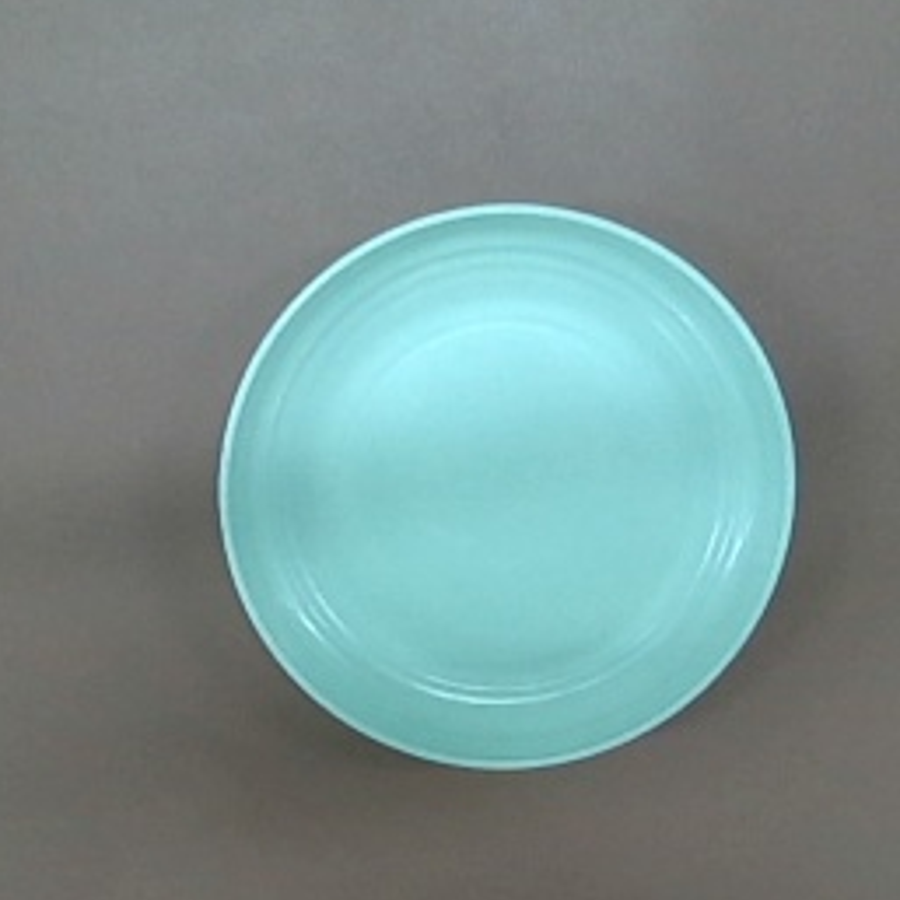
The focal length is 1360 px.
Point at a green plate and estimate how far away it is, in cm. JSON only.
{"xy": [509, 471], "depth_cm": 48.5}
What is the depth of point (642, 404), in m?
0.479
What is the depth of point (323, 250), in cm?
46.6
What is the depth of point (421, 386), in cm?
47.6
